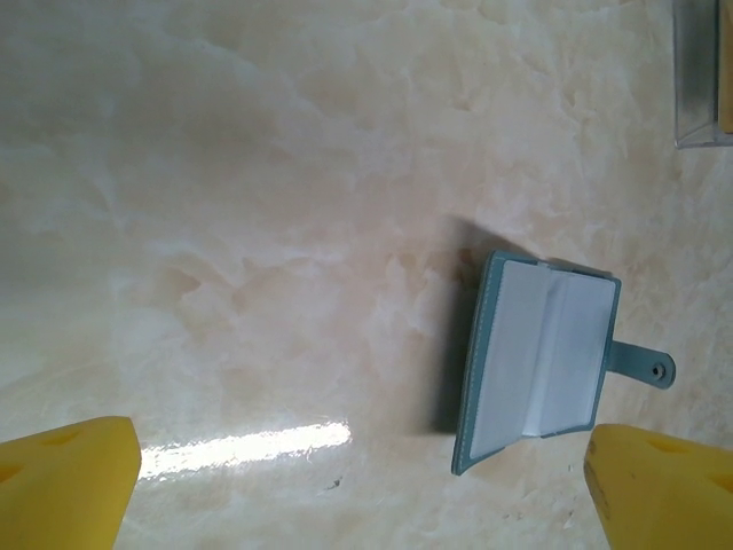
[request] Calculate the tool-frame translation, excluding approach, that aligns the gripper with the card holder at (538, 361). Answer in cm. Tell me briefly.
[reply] It's 9.9 cm to the right and 8.0 cm down.
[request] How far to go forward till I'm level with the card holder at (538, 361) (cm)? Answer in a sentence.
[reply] The remaining forward travel before the fingers are even with the card holder at (538, 361) is 13.7 cm.
